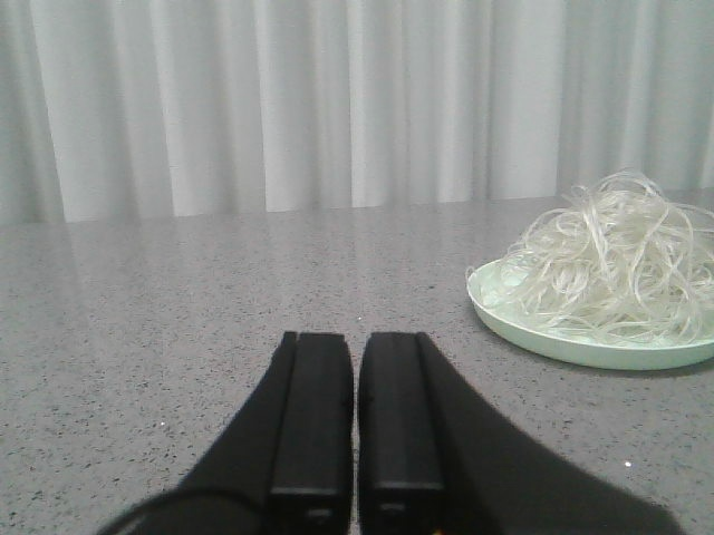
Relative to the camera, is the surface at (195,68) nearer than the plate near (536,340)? No.
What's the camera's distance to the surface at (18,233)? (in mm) It's roughly 749 mm from the lens.
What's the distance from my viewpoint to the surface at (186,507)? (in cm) It's about 6.1 cm away.
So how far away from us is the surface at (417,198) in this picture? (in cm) It's 82.6 cm away.
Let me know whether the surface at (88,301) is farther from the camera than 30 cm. Yes.
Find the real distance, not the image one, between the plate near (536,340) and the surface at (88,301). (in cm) About 37.7 cm apart.
